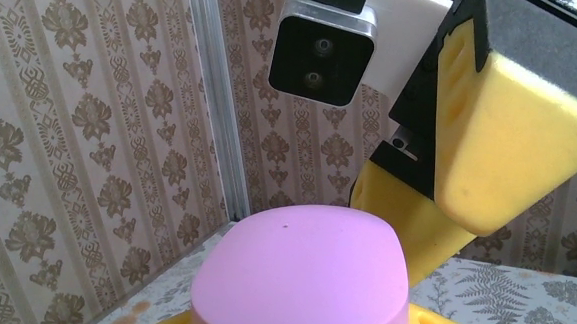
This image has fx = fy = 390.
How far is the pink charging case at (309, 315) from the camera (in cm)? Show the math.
Physical span ≈ 3.6 cm
Edges: (192, 315), (407, 315)
Span in the image = 407 - 192 = 215 px
Distance from the camera = focal length * physical span / span in the image = 390 * 3.6 / 215 = 6.5 cm
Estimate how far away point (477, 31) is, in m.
0.100
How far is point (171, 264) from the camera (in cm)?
76.5
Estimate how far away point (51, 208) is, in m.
0.560
